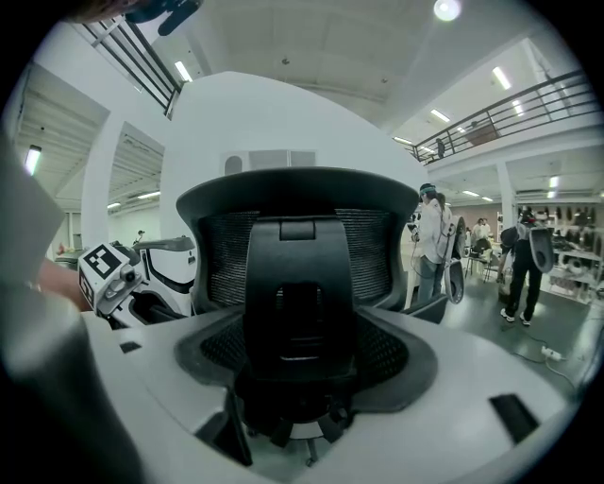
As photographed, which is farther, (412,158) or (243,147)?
(412,158)

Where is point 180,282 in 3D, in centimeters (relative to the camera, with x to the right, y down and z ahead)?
(-109.5, 40.5, 101.4)

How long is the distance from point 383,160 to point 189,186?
2490 millimetres

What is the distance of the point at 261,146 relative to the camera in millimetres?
1363

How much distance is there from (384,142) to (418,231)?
54.75 inches

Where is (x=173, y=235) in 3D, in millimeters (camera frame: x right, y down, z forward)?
(-1510, -14, 1320)

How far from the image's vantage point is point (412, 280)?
144.3 centimetres

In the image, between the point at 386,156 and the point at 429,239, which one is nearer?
the point at 429,239

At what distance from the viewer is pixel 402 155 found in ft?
5.881

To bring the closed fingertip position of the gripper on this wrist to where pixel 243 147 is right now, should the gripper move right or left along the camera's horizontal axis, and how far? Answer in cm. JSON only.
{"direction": "left", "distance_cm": 63.8}

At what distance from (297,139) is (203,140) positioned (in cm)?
110.8

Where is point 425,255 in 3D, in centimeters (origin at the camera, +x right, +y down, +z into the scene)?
(137.7, 21.0, 130.7)

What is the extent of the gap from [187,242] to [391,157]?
110.96 inches

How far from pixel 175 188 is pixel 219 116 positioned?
1013 mm

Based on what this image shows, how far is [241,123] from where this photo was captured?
1317 mm

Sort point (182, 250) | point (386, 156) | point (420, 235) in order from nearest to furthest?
1. point (182, 250)
2. point (420, 235)
3. point (386, 156)

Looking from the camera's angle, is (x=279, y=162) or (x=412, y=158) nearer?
(x=279, y=162)

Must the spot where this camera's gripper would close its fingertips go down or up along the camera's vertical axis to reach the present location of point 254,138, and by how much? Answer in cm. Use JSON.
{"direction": "up", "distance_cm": 114.1}

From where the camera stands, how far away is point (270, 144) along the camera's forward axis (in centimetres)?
138.1

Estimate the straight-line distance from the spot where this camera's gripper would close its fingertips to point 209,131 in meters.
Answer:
2.046

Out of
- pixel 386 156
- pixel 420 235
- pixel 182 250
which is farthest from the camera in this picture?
pixel 386 156

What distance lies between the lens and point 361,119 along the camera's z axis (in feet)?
5.322

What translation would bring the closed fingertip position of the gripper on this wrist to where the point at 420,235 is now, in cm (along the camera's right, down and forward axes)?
(130.9, -6.6, 120.7)

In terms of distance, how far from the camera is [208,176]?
1294 mm

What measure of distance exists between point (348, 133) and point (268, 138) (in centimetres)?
103.6

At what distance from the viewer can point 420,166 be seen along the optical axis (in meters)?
1.887

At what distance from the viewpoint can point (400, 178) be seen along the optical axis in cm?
179.5
